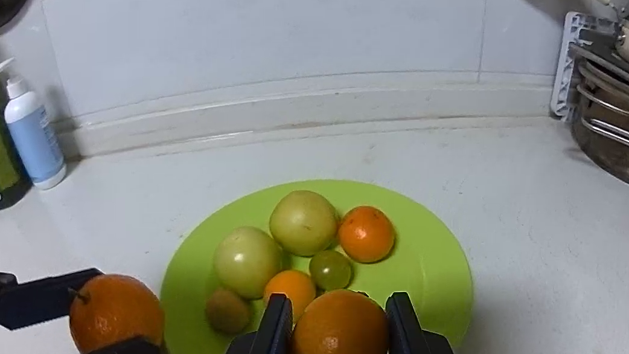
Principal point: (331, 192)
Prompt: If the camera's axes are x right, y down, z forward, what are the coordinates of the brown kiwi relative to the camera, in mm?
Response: (-69, 68, 219)

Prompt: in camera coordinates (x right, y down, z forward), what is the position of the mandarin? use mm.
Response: (19, 21, 257)

